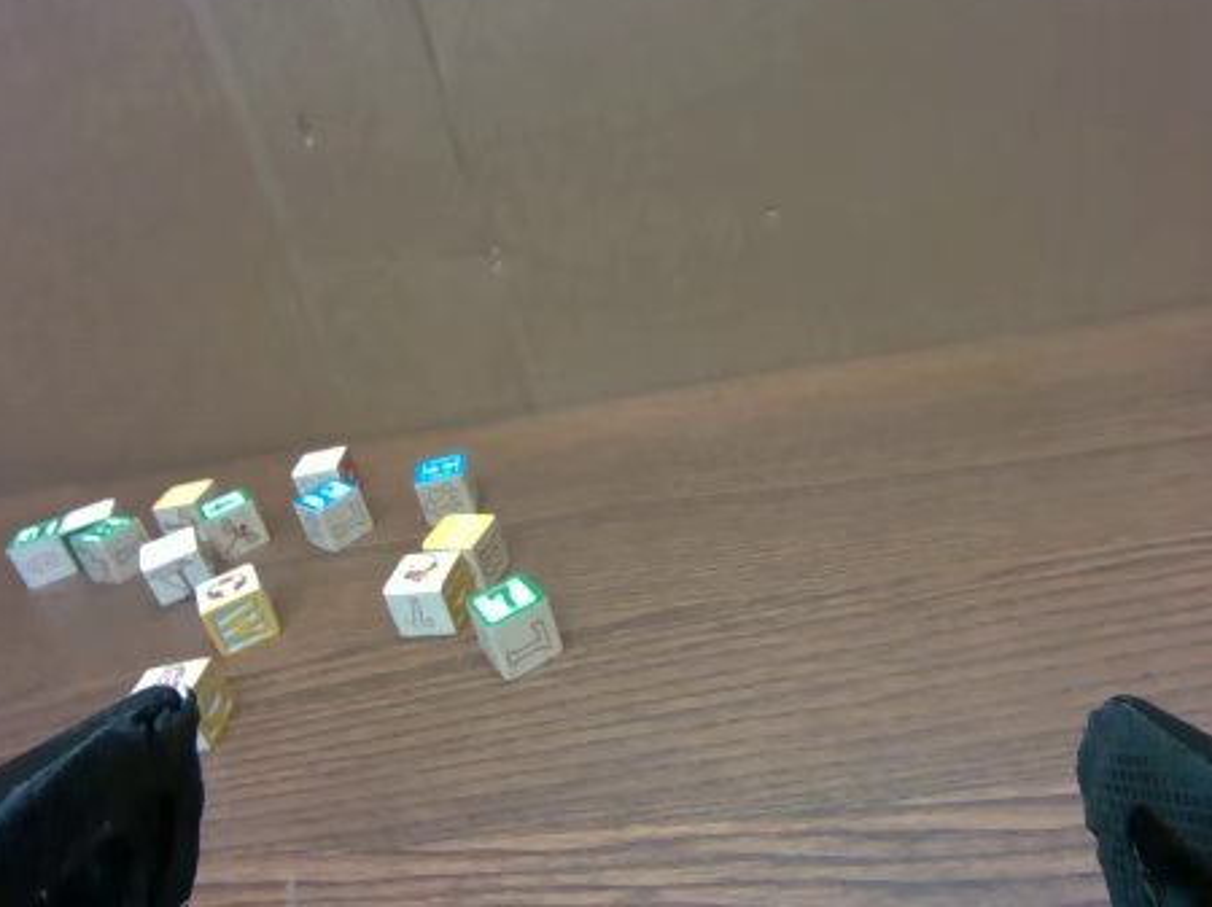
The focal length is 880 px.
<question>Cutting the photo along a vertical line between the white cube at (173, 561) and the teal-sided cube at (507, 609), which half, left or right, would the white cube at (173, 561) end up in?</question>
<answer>left</answer>
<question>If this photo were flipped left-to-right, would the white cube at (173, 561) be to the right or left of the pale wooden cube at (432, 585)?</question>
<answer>right</answer>
